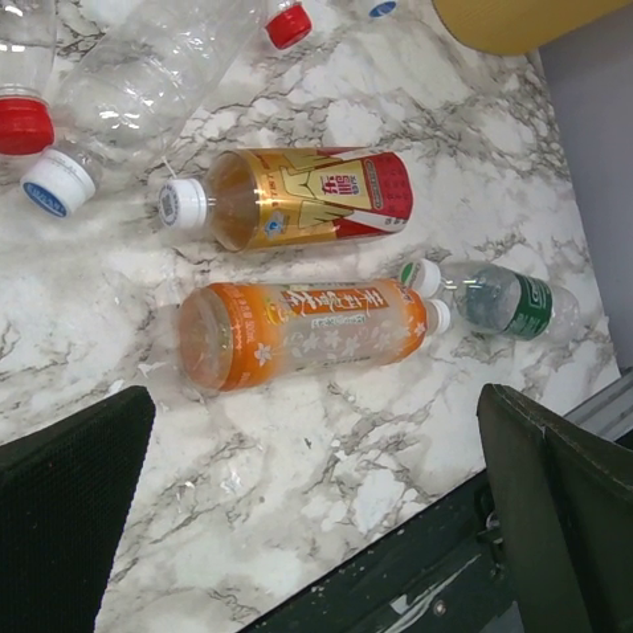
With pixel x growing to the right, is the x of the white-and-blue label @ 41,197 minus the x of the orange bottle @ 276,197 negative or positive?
negative
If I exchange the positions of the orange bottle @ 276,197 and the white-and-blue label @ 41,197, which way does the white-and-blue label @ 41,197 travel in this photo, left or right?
right
